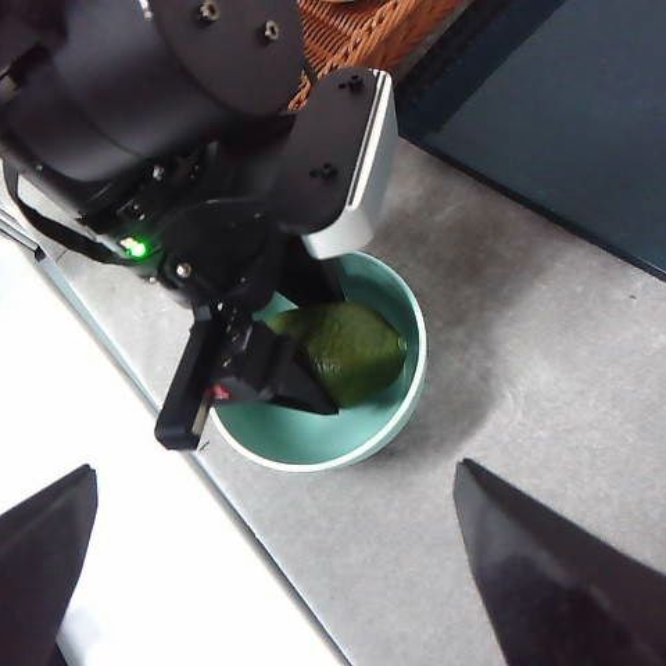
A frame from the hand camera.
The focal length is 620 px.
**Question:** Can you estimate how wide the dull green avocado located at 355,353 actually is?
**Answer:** ~5.4 centimeters.

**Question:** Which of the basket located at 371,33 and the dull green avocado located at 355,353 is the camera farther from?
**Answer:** The basket.

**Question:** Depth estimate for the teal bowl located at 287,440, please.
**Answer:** ~33.9 centimeters.

